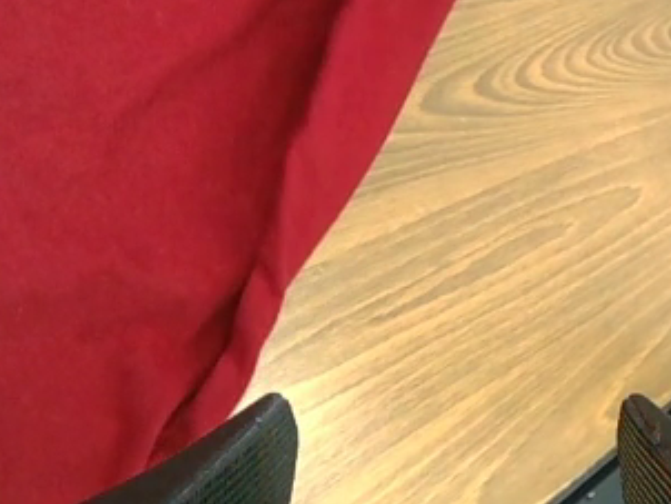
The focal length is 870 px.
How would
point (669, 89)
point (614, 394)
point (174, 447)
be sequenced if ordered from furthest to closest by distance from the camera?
point (669, 89), point (614, 394), point (174, 447)

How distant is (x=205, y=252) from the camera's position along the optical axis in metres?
0.300

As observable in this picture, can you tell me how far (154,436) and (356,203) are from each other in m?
0.120

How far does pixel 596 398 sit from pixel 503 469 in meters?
0.074

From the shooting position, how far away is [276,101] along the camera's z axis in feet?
1.072

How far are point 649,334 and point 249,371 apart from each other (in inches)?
9.62

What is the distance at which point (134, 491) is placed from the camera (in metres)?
0.104

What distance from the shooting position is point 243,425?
13.0 centimetres

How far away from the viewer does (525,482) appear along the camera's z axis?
37.5cm

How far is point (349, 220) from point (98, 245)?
9.8 centimetres

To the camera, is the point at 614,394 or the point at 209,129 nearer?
the point at 209,129

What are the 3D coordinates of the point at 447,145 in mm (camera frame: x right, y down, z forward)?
(49, -46, 378)

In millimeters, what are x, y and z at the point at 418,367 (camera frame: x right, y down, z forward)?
(34, 47, 350)

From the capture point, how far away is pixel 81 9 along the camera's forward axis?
0.953 ft

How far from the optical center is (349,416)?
0.327m

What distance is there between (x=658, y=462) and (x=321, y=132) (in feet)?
0.795

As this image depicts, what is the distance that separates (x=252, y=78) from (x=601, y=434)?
0.235 metres

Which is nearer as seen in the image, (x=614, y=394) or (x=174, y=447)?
(x=174, y=447)

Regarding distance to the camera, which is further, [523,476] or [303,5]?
[523,476]

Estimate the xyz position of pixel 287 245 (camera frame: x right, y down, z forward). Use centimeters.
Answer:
(-1.6, -0.2, 31.7)

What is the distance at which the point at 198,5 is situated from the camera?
31.4 centimetres

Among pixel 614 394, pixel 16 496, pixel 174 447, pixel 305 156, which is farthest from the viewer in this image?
pixel 614 394

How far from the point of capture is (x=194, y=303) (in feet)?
0.966
